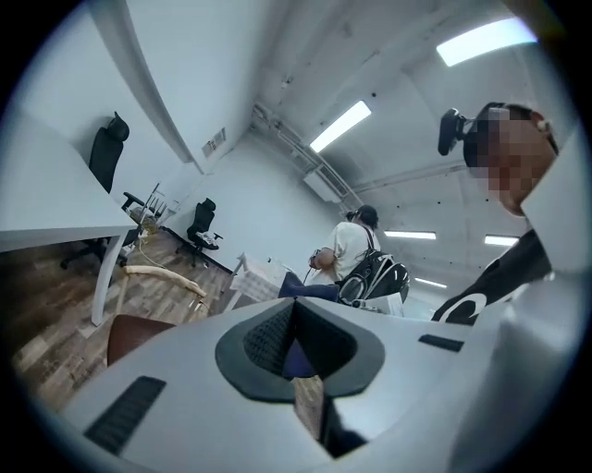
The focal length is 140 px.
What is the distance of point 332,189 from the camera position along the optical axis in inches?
121.36

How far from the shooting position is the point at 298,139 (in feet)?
8.64

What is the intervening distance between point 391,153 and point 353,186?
132.9 cm

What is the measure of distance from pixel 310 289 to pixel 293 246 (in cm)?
323.7

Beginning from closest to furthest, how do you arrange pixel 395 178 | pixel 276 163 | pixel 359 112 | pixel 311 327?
pixel 311 327 < pixel 359 112 < pixel 395 178 < pixel 276 163

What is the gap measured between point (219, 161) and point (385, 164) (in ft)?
11.25

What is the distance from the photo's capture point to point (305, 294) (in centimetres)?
17.8

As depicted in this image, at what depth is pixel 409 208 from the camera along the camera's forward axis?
2.67 metres

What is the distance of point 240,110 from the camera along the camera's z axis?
6.343 ft

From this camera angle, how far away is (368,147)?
207.5cm

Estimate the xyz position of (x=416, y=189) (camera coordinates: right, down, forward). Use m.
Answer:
(2.409, -0.836, 2.151)

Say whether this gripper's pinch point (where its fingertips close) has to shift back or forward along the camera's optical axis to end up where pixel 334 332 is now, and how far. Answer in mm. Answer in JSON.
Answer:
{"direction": "back", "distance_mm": 44}

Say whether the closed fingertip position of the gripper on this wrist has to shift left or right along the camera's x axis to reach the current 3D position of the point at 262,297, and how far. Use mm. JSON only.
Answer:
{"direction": "left", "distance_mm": 326}

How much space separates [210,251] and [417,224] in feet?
16.41

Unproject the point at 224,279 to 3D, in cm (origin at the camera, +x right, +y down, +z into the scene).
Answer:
(-135.4, 92.5, 250.6)

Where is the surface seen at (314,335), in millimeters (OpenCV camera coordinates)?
(14, 70, 81)

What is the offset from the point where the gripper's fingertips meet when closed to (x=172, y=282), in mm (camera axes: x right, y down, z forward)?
(-560, 175, 392)

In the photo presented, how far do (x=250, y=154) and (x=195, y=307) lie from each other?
330.6 centimetres

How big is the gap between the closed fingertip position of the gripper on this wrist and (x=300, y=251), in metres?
3.39

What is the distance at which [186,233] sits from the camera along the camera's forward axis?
2.56 meters

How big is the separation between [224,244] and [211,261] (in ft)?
1.59

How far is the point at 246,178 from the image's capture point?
2.97 metres

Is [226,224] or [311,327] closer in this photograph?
[311,327]

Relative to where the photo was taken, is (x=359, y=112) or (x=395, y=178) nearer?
(x=359, y=112)

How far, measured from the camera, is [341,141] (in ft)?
7.49

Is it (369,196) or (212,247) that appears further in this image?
(369,196)

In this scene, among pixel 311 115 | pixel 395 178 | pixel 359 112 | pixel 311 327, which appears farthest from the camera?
pixel 395 178
